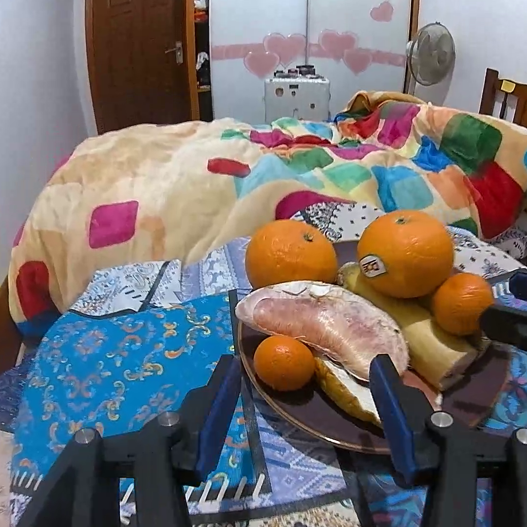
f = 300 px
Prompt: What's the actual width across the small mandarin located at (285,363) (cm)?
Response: 3.5

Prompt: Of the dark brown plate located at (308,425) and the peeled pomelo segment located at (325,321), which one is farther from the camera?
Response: peeled pomelo segment

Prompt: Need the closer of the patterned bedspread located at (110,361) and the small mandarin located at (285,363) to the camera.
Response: small mandarin

